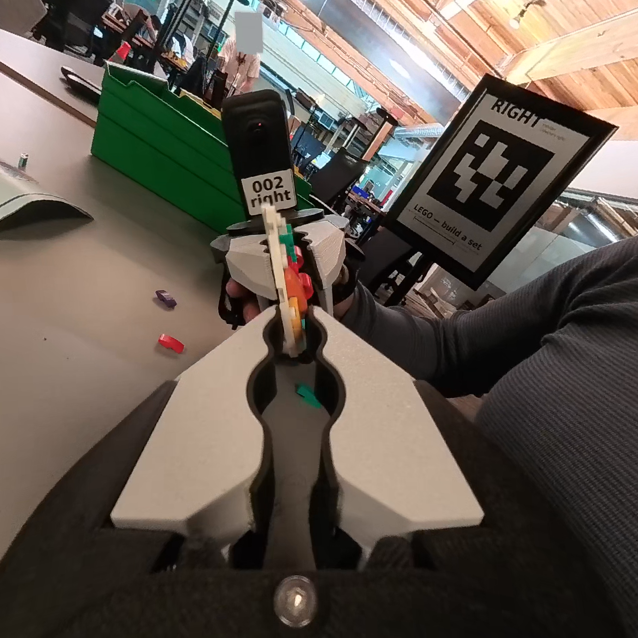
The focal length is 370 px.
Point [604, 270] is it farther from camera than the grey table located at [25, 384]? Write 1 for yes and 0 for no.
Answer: 1
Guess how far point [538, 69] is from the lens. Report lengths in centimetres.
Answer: 480 cm
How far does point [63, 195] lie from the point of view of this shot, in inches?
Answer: 13 in
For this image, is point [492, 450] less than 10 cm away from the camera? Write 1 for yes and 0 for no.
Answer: 1
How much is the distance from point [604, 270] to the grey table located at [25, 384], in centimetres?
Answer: 41 cm
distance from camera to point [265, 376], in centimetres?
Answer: 10 cm
